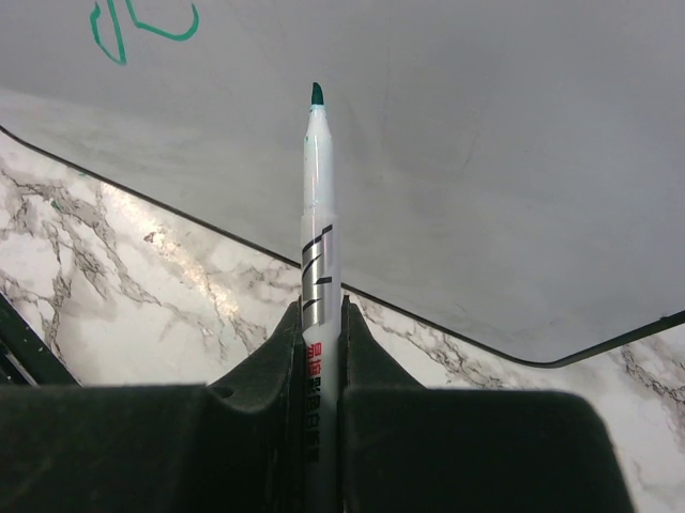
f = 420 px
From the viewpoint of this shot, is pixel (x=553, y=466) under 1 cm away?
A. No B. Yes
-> A.
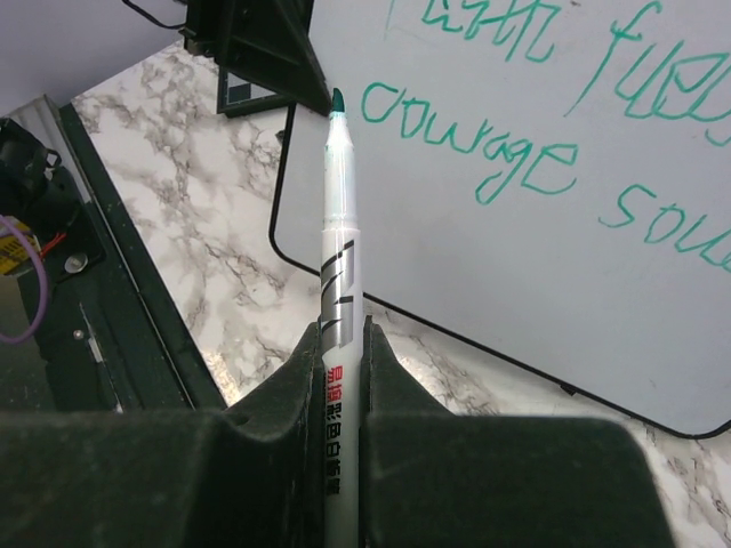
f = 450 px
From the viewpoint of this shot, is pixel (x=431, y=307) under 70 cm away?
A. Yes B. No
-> A.
